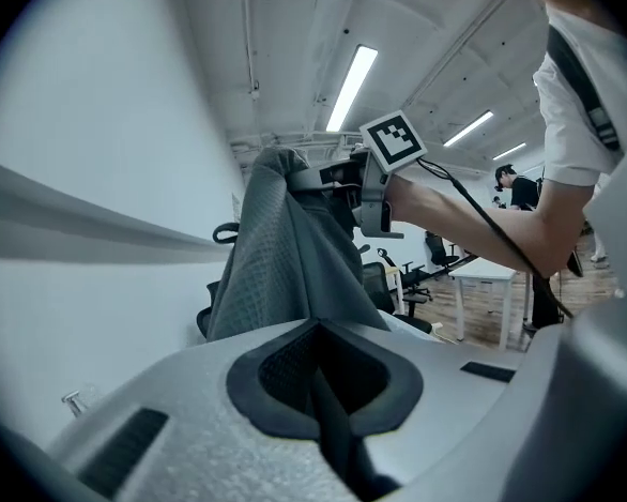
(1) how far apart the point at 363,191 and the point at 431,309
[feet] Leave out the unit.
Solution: 9.2
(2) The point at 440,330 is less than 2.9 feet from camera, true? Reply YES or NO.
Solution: NO
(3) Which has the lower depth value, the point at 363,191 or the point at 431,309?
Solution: point at 363,191
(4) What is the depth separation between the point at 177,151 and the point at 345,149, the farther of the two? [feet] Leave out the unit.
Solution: 5.8
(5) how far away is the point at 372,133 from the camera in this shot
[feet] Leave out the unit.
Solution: 0.5
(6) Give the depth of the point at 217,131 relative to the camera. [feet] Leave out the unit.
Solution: 4.7
